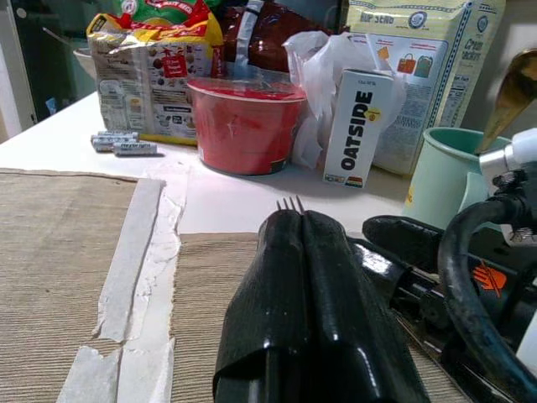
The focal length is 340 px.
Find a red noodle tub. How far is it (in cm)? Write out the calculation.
Location: (245, 119)
Edges: (195, 124), (292, 130)
Span in pixels = √((292 - 195)² + (130 - 124)²) = 97 px
Actual span ≈ 10.4 cm
Distance = focal length · actual span / span in pixels = 340 · 10.4 / 97 = 36.5 cm
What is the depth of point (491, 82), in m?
0.43
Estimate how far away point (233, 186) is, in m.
0.34
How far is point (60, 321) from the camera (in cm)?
17.4
